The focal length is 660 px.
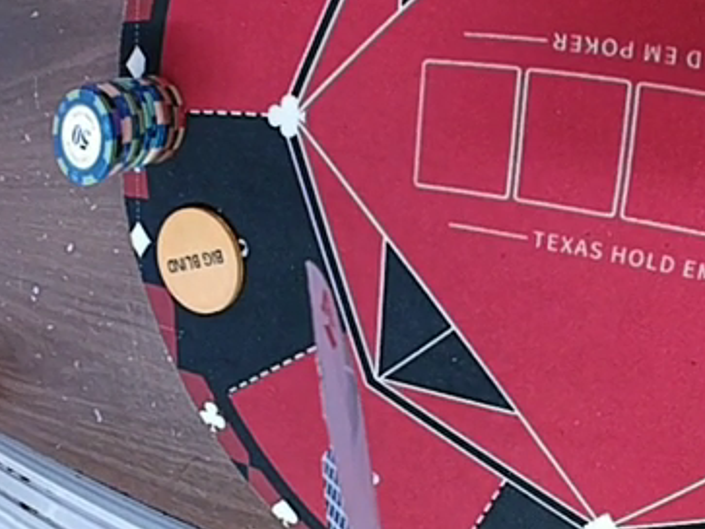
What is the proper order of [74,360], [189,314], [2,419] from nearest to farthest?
[189,314], [74,360], [2,419]

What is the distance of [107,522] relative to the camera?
39.6cm

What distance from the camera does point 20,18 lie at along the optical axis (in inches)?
12.85

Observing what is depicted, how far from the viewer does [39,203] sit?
34.9 cm

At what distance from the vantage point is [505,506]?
0.820 ft

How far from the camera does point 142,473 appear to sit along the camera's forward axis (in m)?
0.362

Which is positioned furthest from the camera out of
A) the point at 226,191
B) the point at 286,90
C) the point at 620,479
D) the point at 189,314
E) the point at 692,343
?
the point at 189,314

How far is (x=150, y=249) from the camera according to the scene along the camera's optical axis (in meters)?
0.308

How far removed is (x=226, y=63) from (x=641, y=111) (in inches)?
6.46

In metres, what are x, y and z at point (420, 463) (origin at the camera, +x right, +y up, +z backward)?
(0.028, -0.082, -0.264)

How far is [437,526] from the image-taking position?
26.8 centimetres

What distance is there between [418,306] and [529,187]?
62 mm

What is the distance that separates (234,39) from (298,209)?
0.249 ft

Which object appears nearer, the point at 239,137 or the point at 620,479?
the point at 620,479

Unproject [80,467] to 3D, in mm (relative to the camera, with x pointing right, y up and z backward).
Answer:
(-180, -129, -394)

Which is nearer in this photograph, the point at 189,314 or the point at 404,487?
the point at 404,487

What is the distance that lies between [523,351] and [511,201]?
5.4 centimetres

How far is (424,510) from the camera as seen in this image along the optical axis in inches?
10.60

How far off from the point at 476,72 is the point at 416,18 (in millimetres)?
30

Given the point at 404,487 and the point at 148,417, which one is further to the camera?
the point at 148,417

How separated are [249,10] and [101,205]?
13.2 centimetres

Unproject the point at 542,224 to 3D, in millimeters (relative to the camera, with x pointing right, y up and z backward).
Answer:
(64, 14, -218)

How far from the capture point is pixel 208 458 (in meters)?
0.329
